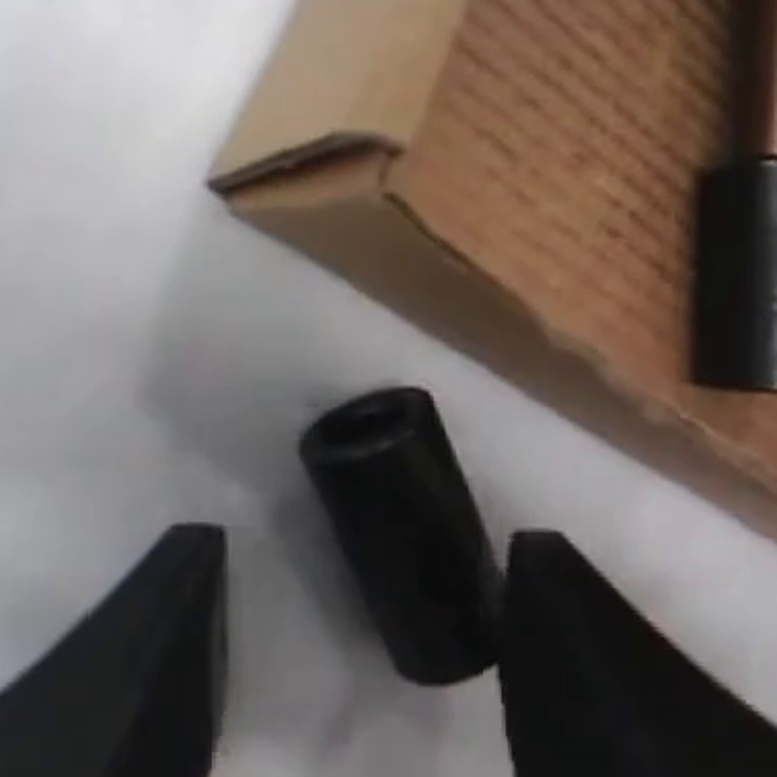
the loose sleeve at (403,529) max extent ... 3.6 centimetres
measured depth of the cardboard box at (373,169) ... 9.1 centimetres
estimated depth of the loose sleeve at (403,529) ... 11.7 centimetres
